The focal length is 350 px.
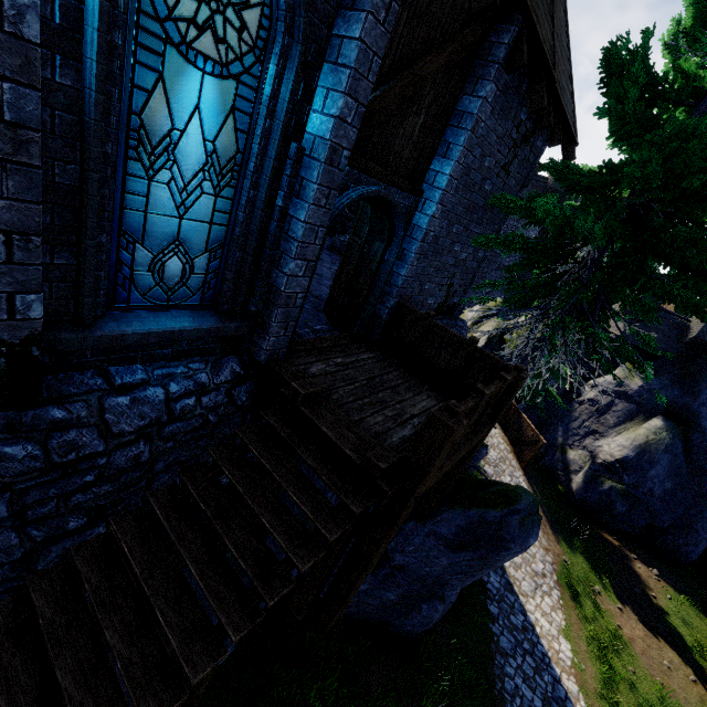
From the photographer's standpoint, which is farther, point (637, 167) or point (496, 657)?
point (496, 657)

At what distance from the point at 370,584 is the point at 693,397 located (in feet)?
71.3

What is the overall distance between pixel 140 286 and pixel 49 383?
1.34 meters

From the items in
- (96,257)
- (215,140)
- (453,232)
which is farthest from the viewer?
(453,232)

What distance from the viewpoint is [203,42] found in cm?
320

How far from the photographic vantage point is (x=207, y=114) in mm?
3523

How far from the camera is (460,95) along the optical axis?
236 inches

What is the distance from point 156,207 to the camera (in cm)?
365

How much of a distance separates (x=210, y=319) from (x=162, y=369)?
87 centimetres

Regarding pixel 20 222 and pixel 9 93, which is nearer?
pixel 9 93

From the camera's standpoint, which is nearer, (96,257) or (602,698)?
(96,257)

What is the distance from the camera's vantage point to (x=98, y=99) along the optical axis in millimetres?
2773

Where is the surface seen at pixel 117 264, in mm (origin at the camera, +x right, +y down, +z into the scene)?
(-2458, -927, 3684)

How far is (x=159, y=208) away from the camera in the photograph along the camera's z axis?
3678 millimetres

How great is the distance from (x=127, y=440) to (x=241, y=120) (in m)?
3.81

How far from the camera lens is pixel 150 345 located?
4.38 metres

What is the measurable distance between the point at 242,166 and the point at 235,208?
0.47m

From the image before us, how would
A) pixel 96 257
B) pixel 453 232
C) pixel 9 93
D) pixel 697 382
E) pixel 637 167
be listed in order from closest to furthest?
pixel 9 93 < pixel 96 257 < pixel 637 167 < pixel 453 232 < pixel 697 382

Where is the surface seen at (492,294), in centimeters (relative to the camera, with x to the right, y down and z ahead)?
(1379, -588, 3516)

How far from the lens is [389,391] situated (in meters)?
6.17

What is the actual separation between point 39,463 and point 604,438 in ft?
81.6

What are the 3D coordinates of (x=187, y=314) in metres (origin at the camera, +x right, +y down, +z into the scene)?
(-2.13, -0.50, 4.53)

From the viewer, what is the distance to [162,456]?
4637mm
